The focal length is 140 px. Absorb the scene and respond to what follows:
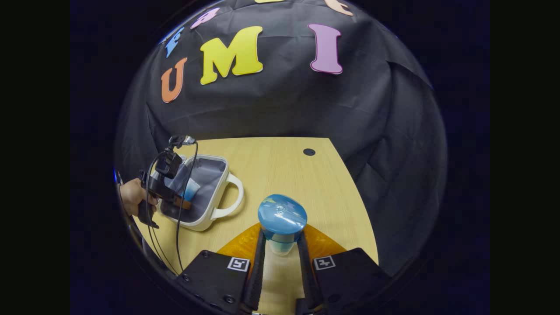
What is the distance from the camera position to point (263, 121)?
697mm

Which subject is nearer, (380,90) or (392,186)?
(380,90)

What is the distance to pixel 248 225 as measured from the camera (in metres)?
0.381

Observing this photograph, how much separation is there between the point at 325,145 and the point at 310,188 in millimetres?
327

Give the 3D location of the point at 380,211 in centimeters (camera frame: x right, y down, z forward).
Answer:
(79.9, 36.6, 87.1)

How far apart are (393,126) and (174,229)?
122.0 centimetres

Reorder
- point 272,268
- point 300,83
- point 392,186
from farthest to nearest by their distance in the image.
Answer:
point 392,186
point 300,83
point 272,268

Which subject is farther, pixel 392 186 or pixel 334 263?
pixel 392 186

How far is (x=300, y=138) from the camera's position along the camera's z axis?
76.6 cm

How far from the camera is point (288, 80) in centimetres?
53.1

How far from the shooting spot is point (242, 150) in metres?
0.675

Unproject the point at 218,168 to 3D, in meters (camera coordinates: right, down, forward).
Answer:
(-0.233, -0.011, 0.525)

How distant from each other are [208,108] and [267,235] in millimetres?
780

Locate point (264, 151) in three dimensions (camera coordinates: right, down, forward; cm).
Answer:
(-6.6, -10.4, 66.4)

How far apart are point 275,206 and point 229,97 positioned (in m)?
0.697

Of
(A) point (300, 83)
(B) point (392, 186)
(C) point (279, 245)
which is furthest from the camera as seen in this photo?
(B) point (392, 186)

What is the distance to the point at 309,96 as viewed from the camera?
0.587 metres

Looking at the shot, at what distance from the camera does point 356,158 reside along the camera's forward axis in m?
0.868

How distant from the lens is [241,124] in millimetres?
714

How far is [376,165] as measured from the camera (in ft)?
2.797

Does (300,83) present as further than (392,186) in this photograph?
No

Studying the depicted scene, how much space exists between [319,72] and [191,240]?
2.912 feet

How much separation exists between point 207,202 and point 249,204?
5.92 inches
